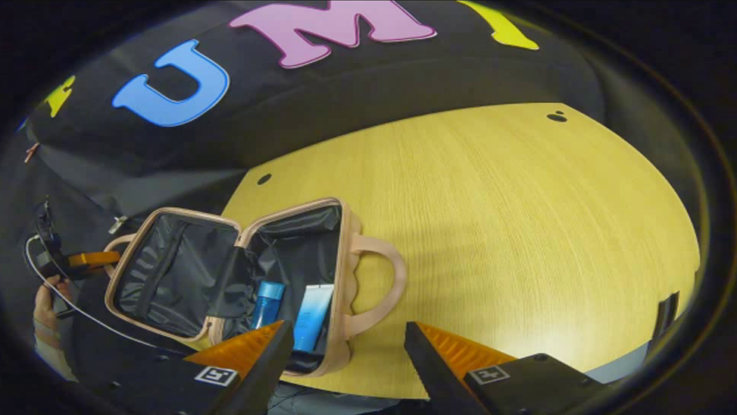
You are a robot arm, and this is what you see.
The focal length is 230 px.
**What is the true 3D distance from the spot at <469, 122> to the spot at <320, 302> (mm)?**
587 mm

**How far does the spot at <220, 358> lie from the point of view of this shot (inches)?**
2.6 in

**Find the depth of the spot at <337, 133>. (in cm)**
69.6 cm

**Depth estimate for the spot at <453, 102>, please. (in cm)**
58.1 cm

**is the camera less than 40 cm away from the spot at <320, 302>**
yes

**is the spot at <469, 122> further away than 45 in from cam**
no

